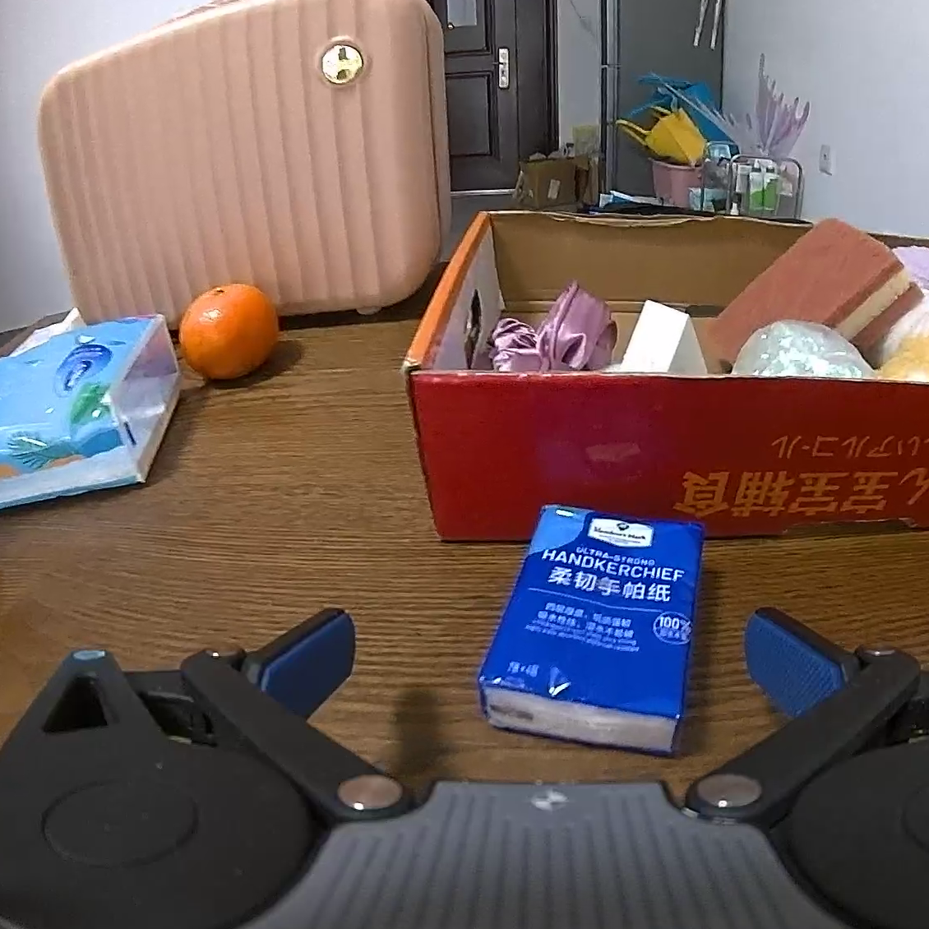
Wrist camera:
> To make 'the brown layered sponge is ___ the camera than the blue handkerchief pack' true, which would you put in the blank, closer to or farther from?
farther from
> Which side of the tissue packet at (55, 411), left or right in the camera view, faces away from the white block at (659, 341)?
left
> If a line-scan sensor read this frame column by column starting from the right edge, which would it capture first, the blue handkerchief pack or the brown layered sponge?
the brown layered sponge
> Tap the brown layered sponge on its right side, camera view. Does the brown layered sponge end up closer or farther, relative to the blue handkerchief pack?
closer
> If a printed copy of the photo were rotated by 180 degrees twice, where would the tissue packet at (55, 411) be, right or left?
left
> If someone looks at a mirrored copy of this photo, which side, right or left, should they search for the pink suitcase at (244, 152)?
right
